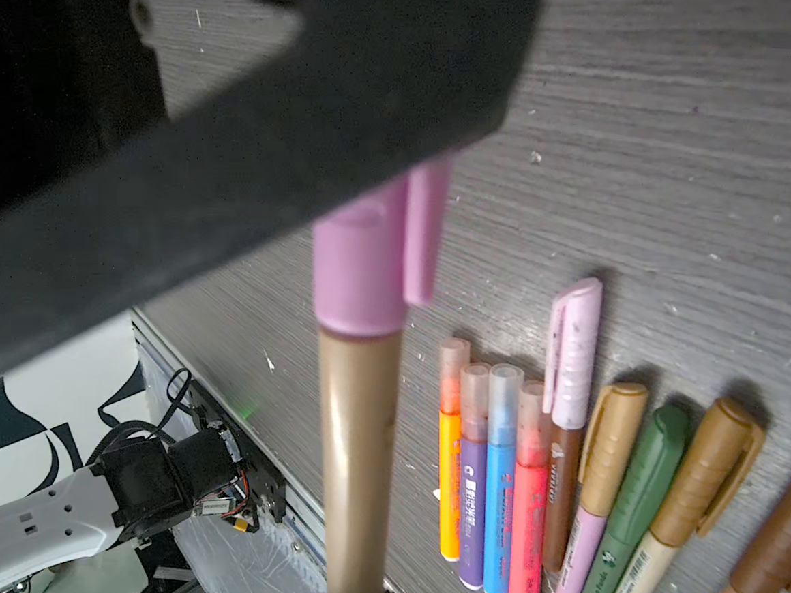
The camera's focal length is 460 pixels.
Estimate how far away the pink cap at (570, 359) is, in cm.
18.0
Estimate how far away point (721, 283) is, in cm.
14.7
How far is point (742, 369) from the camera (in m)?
0.151
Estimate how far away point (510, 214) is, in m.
0.194
